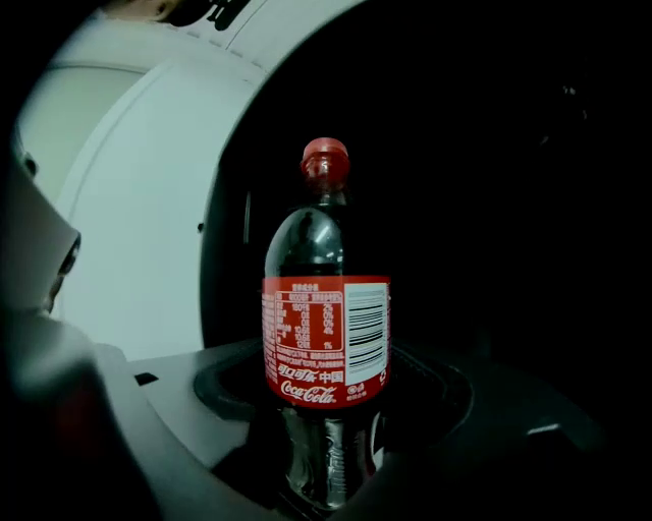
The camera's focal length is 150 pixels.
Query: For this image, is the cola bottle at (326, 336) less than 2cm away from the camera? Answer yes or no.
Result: No.
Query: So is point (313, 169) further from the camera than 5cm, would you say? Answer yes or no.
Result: Yes.
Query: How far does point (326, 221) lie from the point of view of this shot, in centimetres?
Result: 6.8
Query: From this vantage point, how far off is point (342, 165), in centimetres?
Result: 8.2
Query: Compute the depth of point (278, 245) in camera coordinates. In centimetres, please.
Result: 7.0
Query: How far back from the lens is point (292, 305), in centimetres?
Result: 5.7
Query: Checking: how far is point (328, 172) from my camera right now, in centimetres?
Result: 8.1
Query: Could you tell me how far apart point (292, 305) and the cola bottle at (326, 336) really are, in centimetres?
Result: 1.7
